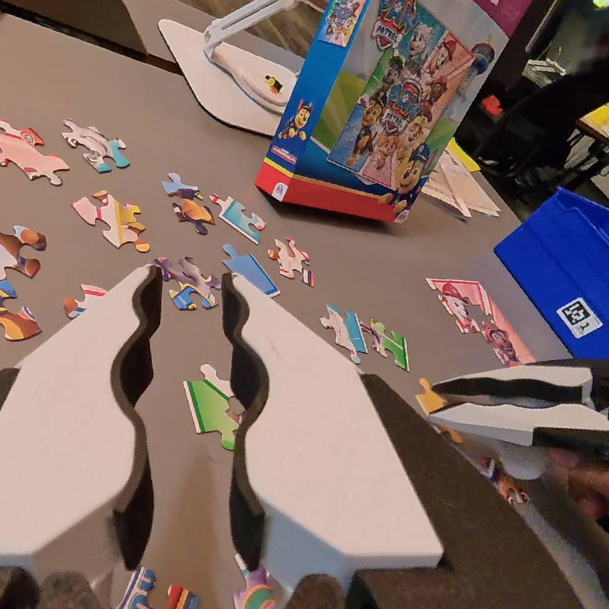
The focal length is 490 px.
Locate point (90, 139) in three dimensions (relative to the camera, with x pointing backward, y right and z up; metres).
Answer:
(-0.324, -0.152, 0.115)

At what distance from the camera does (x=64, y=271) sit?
0.804ft

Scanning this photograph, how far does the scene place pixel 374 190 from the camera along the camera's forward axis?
19.07 inches

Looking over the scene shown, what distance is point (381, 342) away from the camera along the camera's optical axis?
41.3 cm

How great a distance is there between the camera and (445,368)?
45.2 centimetres

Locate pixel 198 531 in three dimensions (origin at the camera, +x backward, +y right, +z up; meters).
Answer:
(-0.211, -0.049, -0.103)

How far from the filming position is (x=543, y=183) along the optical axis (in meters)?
4.970

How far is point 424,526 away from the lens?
0.234ft

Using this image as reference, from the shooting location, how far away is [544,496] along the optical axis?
429 mm

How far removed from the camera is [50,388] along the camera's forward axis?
0.082m

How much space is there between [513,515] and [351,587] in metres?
0.027

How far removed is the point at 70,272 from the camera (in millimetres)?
248

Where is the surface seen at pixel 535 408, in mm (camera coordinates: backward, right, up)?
(-361, 145, -70)
